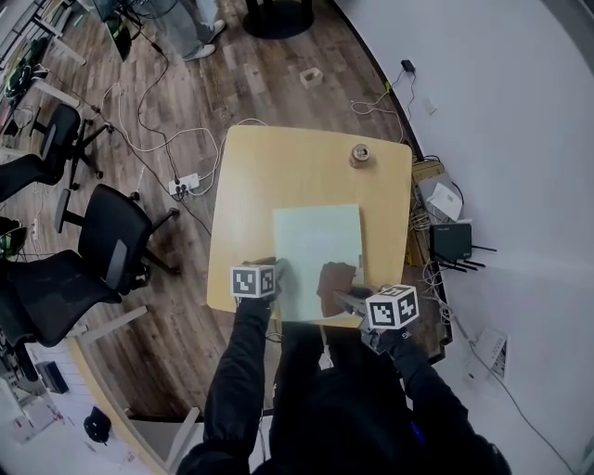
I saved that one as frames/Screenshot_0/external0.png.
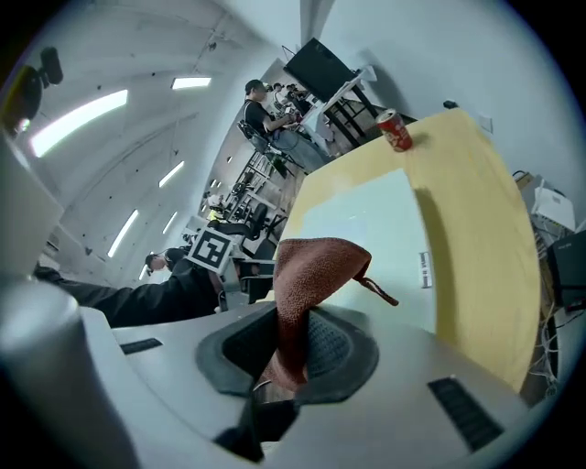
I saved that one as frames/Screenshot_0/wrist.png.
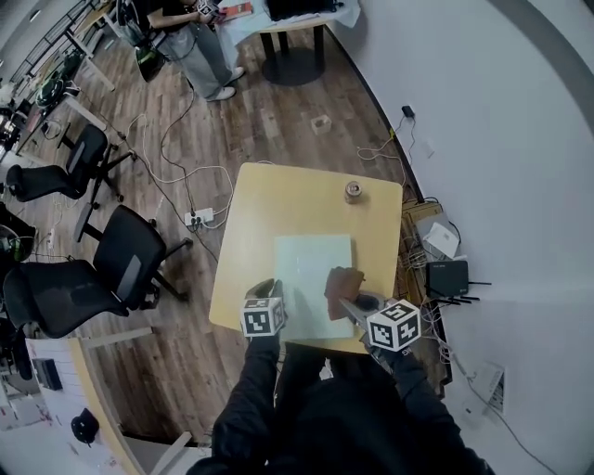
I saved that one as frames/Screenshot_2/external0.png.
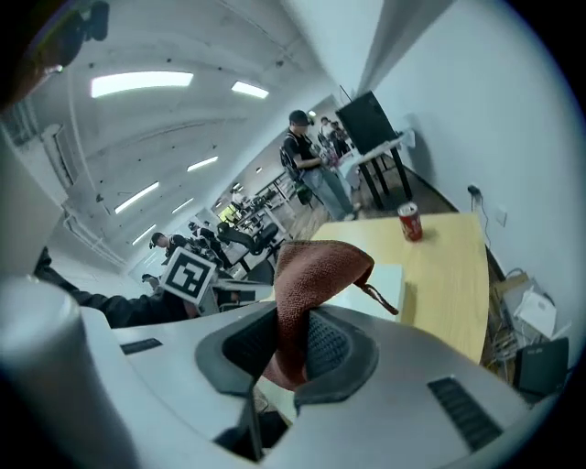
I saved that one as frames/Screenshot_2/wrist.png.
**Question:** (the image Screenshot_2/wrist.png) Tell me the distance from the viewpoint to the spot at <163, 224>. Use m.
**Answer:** 4.69

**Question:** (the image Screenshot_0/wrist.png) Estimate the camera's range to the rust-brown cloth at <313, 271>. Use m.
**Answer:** 0.10

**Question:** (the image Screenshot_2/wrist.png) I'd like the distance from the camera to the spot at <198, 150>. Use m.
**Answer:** 3.68

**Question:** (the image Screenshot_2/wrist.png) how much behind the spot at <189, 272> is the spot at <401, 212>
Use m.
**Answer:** 0.12

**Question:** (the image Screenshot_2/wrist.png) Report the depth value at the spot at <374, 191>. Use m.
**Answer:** 1.54

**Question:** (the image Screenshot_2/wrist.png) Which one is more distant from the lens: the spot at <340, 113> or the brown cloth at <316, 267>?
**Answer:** spot at <340, 113>

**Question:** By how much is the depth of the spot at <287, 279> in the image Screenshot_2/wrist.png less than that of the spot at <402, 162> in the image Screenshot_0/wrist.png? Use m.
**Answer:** 0.14

